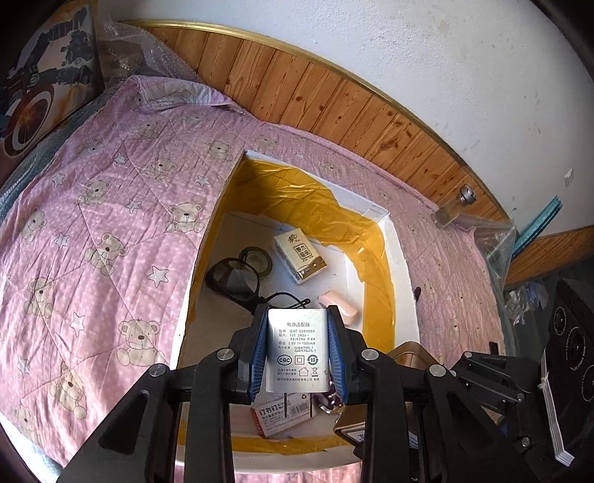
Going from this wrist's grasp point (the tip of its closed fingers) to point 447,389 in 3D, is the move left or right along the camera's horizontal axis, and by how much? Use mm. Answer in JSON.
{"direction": "right", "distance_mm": 50}

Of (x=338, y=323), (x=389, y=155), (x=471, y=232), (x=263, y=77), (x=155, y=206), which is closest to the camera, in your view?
(x=338, y=323)

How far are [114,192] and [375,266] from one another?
42.7 centimetres

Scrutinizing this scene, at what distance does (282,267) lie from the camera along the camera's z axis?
1.096 feet

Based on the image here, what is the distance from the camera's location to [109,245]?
9.06 inches

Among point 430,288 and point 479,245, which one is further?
point 479,245

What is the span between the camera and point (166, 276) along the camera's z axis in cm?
25.2

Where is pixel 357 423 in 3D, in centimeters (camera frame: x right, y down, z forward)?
(3.6, 10.2, 10.4)

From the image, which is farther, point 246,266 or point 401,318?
point 246,266

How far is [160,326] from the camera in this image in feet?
0.721

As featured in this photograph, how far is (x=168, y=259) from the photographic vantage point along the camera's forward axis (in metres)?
0.264

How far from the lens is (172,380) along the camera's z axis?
0.214 feet

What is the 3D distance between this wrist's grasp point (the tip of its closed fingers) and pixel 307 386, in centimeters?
4.7

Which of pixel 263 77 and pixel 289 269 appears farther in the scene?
pixel 263 77

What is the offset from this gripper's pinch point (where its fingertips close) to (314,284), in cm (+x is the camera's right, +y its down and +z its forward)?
(2.7, 1.5, 21.5)

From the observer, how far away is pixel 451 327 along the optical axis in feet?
1.462

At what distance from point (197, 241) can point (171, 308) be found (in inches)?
4.05

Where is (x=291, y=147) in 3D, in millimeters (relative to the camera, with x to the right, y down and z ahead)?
(-12, -264, 534)

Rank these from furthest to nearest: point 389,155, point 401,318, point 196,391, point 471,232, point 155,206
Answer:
1. point 471,232
2. point 389,155
3. point 155,206
4. point 401,318
5. point 196,391

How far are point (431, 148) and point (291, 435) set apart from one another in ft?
2.615

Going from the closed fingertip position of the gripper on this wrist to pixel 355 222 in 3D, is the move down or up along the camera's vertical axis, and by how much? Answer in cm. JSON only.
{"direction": "up", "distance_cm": 8.0}

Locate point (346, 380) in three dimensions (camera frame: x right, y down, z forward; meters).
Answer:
(0.017, 0.044, 0.068)

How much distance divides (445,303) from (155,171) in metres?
0.699

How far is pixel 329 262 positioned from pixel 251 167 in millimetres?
202

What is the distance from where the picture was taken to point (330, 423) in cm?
23.5

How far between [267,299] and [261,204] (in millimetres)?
135

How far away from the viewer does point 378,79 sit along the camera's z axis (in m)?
0.447
